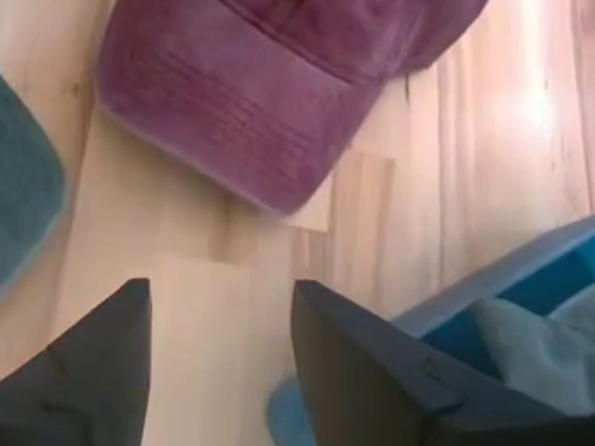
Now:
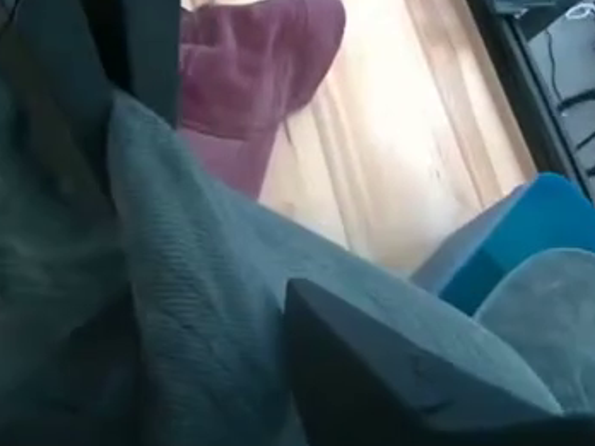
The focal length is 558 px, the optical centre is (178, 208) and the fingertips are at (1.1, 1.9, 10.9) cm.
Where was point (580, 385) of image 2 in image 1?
out of view
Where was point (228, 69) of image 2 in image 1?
[355, 1]
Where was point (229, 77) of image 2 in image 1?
[354, 10]
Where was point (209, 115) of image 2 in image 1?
[321, 44]
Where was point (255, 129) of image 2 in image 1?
[363, 74]
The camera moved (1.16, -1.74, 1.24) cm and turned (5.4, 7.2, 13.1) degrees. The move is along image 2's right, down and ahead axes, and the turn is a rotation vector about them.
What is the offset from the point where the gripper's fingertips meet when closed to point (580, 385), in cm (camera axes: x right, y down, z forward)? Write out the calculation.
Match in image 1: out of view, so can't triangulate
Depth ~ 24.1 cm
Right of the camera ~ 17.7 cm
Down from the camera ~ 7.8 cm
Offset = (right, down, depth) - fingertips = (17.7, 7.8, 24.1) - (1.1, 1.9, 10.9) = (16.6, 5.9, 13.2) cm
Between the fingers? no
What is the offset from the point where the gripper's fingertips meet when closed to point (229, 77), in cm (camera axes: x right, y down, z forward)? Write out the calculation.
Match in image 1: (354, 10)
Lens distortion: too large to triangulate
Depth ~ 27.6 cm
Right of the camera = (x - centre x) * depth / focal length = (229 - 178) * 27.6 / 558 = 2.5 cm
Down from the camera = (y - centre y) * depth / focal length = (77 - 208) * 27.6 / 558 = -6.5 cm
Offset = (right, down, depth) - fingertips = (2.5, -6.5, 27.6) - (1.1, 1.9, 10.9) = (1.4, -8.4, 16.7) cm
Between the fingers? no
